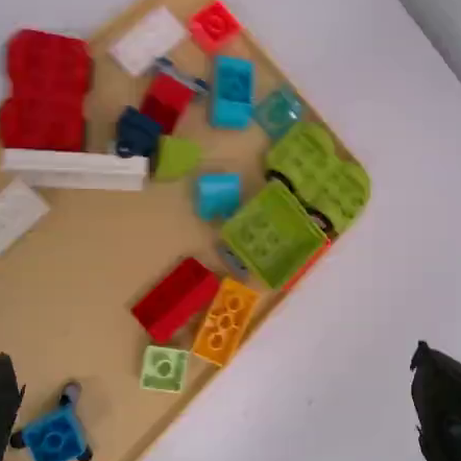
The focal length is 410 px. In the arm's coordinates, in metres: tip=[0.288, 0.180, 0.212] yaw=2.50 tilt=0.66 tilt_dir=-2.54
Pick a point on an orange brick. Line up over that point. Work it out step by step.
Orange brick: at (225, 321)
Going straight down, the gripper lands at: (144, 319)
Error right in the picture ≈ 0.063 m
Error up in the picture ≈ -0.003 m
Picture right, in the arm's axes = (cos(yaw), sin(yaw)) = (cos(2.50), sin(2.50)) = (-0.801, 0.598)
Picture up, in the arm's axes = (-sin(yaw), cos(yaw)) = (-0.598, -0.801)
Move = error right × picture right + error up × picture up = 0.063 × (-0.801, 0.598) + (-0.003) × (-0.598, -0.801) = (-0.049, 0.040) m
Goal = tip + move = (0.288, 0.180) + (-0.049, 0.040) = (0.239, 0.220) m
Length of the move = √((-0.049)² + 0.040²) = 0.063 m
Lined up before the move (within 0.02 m)? 0.063 ≥ 0.02, so no
